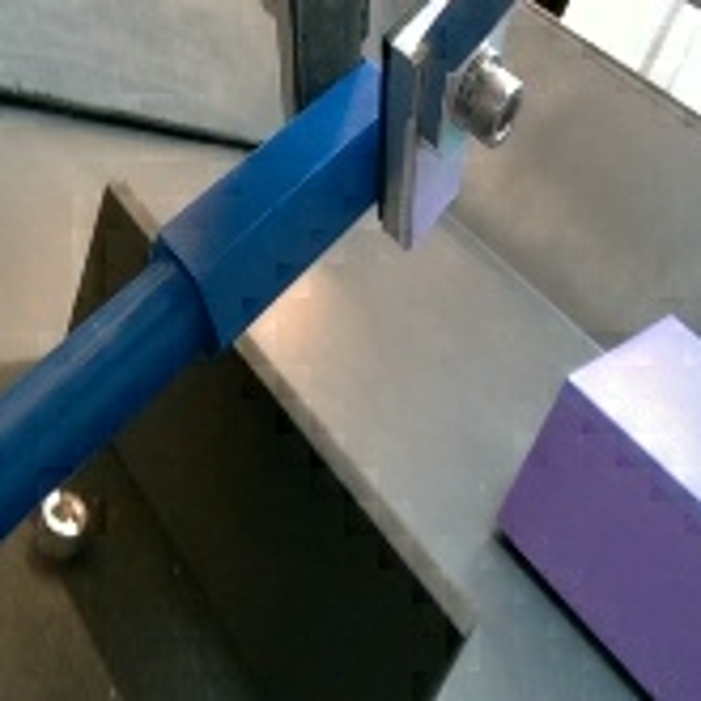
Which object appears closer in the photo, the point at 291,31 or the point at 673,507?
the point at 291,31

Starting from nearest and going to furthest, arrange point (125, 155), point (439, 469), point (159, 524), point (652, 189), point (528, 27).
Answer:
1. point (159, 524)
2. point (439, 469)
3. point (125, 155)
4. point (652, 189)
5. point (528, 27)

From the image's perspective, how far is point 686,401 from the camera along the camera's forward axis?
0.937 feet

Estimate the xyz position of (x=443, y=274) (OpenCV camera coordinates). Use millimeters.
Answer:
(63, -39, 447)

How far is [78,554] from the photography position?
143 millimetres

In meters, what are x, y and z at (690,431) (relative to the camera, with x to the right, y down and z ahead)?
(0.130, 0.023, 0.257)

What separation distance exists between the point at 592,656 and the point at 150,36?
0.312 metres

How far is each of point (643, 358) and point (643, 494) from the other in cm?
9.6

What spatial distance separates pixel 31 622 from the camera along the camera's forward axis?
127 mm

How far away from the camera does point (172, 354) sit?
0.118 meters

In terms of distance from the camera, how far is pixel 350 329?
1.026 ft

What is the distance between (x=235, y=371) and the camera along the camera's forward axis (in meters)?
0.144

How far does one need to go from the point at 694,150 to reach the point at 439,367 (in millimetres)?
282

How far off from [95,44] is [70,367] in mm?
264

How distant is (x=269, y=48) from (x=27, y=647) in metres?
0.377

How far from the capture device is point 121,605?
0.140 m

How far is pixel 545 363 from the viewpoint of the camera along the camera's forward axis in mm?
421

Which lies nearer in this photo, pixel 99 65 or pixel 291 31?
pixel 291 31

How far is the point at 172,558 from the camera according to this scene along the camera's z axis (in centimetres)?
15.6

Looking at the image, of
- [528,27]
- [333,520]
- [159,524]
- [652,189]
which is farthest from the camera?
[528,27]

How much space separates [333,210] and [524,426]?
22.5 cm

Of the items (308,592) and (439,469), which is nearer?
(308,592)

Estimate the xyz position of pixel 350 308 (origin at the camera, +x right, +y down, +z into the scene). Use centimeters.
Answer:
(0.0, -1.6, 33.0)
